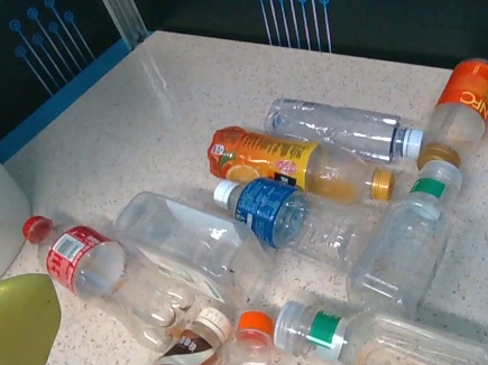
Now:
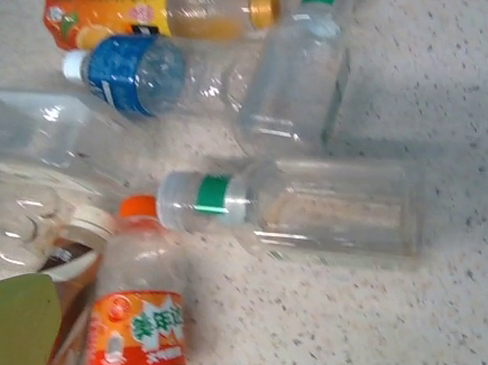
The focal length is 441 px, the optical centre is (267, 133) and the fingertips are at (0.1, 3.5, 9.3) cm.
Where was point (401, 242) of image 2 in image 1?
out of view
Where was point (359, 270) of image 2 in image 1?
out of view
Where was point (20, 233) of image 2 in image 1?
[163, 317]
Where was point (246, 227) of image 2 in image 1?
[338, 364]
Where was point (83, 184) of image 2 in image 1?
[215, 290]
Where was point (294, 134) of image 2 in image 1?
[398, 299]
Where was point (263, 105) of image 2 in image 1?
[372, 266]
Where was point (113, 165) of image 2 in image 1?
[244, 282]
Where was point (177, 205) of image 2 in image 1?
[292, 330]
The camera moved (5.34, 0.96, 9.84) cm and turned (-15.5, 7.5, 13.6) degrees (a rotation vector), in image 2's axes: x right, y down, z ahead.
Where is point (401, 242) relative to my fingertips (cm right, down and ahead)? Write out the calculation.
In image 1: out of view, so can't triangulate
Depth ≈ 27.5 cm
Right of the camera = (x - centre x) · depth / focal length = (401 - 267) · 27.5 / 441 = 8.4 cm
Down from the camera = (y - centre y) · depth / focal length = (242 - 133) · 27.5 / 441 = 6.8 cm
From the fingertips = (right, down, depth) - fingertips = (8.4, 6.8, 27.5) - (0.1, 3.5, 9.3) = (8.3, 3.3, 18.2) cm
Between the fingers? no
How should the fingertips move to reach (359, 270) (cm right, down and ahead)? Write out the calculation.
In image 1: out of view, so can't triangulate
Depth ≈ 27.3 cm
Right of the camera = (x - centre x) · depth / focal length = (359 - 267) · 27.3 / 441 = 5.7 cm
Down from the camera = (y - centre y) · depth / focal length = (270 - 133) · 27.3 / 441 = 8.5 cm
From the fingertips = (right, down, depth) - fingertips = (5.7, 8.5, 27.3) - (0.1, 3.5, 9.3) = (5.6, 5.0, 18.0) cm
Between the fingers? no
